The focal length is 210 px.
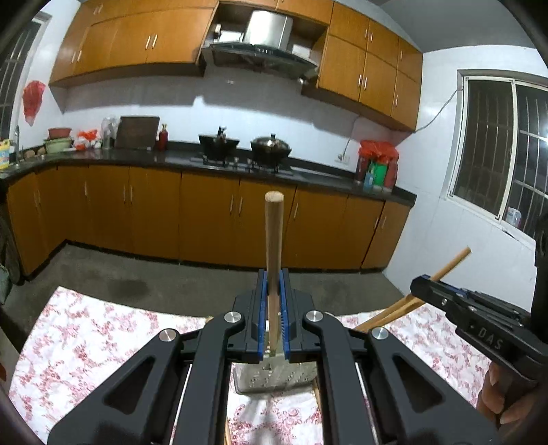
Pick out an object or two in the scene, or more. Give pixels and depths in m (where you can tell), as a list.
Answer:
- floral tablecloth [86,329]
- round wooden stick [274,233]
- perforated metal holder [274,377]: 0.237 m

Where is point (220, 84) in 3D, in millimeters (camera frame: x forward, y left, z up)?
(1506, 461, 1191)

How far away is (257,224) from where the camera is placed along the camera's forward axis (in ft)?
4.771

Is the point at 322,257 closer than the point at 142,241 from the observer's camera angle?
No

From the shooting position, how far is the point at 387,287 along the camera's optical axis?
1.731 meters

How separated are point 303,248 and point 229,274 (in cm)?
60.4

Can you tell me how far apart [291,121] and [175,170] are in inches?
44.00

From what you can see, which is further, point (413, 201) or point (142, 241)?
point (413, 201)

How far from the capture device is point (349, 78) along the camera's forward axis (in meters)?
1.335

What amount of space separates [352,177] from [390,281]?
1.146 meters

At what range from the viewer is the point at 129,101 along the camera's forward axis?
135.7 centimetres

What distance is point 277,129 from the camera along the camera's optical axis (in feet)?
5.776

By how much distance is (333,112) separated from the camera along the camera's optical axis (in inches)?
70.31

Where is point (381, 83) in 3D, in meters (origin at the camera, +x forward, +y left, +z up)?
(1.379, -0.950, 1.219)

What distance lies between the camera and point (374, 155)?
1.811 metres

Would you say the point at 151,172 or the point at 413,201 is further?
the point at 413,201

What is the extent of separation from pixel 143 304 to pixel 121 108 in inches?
66.78

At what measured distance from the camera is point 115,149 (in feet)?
4.508
